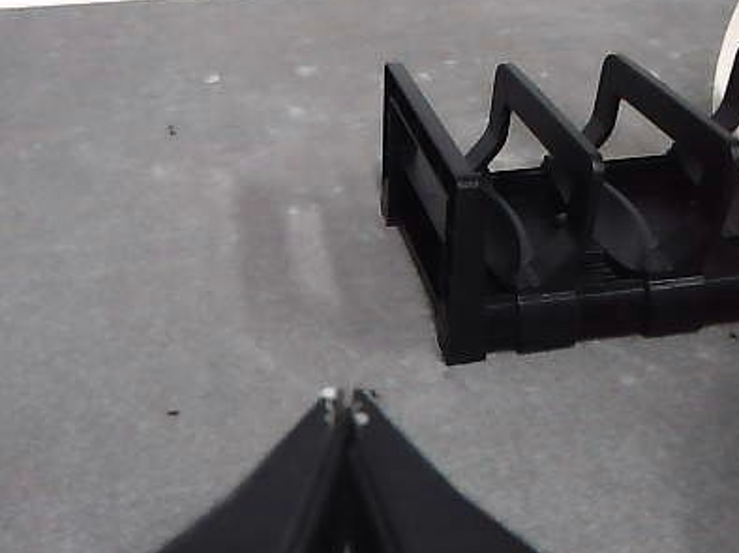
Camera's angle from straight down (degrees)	56
